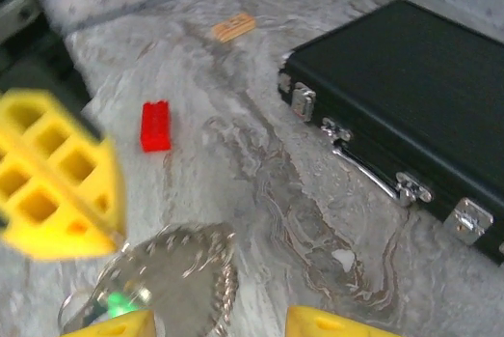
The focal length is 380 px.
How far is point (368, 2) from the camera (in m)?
0.593
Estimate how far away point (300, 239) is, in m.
0.348
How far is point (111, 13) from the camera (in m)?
0.654
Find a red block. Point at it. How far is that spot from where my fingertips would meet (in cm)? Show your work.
Where the fingertips would meet: at (221, 326), depth: about 9.3 cm
Red block: at (156, 118), depth: about 43.3 cm
Forward = object depth - fingertip depth = 43.3 - 9.3 = 34.0 cm
Right of the fingertips: about -7.1 cm
Down from the fingertips: about -11.1 cm
Distance = sqrt(forward^2 + right^2 + down^2) = sqrt(34.0^2 + (-7.1)^2 + (-11.1)^2) = 36.5 cm
